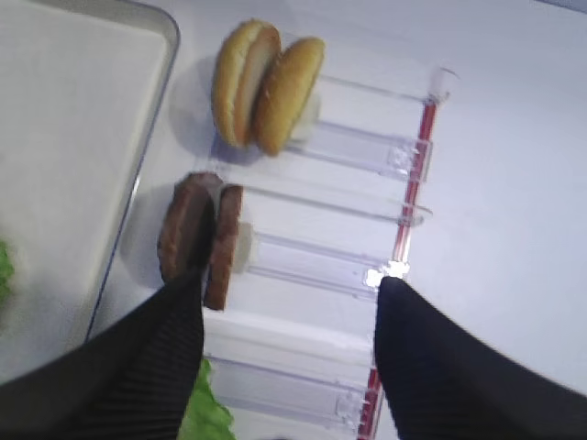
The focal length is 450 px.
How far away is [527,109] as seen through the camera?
413 millimetres

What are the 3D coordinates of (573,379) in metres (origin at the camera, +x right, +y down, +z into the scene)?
(0.234, 0.146, 0.380)

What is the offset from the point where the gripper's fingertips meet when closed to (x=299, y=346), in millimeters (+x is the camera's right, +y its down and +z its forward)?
(3, 89, 242)

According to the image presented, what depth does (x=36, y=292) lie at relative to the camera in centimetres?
35.2

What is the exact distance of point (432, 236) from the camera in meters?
0.388

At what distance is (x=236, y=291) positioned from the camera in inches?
14.45

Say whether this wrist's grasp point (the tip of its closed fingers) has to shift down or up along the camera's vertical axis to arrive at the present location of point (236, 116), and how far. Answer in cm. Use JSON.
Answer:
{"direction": "up", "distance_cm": 8.8}

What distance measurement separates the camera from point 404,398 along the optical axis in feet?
0.319

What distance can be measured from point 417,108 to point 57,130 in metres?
0.309

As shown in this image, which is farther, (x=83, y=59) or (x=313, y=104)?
(x=83, y=59)

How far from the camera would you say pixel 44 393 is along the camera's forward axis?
6.3 cm

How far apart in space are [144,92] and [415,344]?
353 millimetres

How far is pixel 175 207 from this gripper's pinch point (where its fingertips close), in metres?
0.177

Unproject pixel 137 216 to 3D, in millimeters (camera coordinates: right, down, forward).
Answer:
(-131, 9, 370)

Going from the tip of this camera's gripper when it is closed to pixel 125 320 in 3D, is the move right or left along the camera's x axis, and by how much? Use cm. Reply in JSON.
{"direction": "left", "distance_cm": 3.4}

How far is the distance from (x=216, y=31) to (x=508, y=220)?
1.006 feet

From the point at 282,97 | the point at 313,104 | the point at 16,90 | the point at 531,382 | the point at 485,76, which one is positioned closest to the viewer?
the point at 531,382

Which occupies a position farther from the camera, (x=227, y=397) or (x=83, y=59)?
(x=83, y=59)

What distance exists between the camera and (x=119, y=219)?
1.200 feet

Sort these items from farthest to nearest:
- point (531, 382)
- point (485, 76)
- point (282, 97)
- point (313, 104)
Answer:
point (485, 76) → point (313, 104) → point (282, 97) → point (531, 382)

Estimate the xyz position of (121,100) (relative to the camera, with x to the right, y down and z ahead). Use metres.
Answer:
(-0.147, -0.089, 0.380)

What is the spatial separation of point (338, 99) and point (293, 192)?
9.5cm

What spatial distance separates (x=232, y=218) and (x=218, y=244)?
1.9cm

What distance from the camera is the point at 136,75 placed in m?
0.385

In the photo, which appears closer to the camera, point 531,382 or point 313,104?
point 531,382

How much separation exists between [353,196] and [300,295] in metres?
0.096

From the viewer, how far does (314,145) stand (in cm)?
39.2
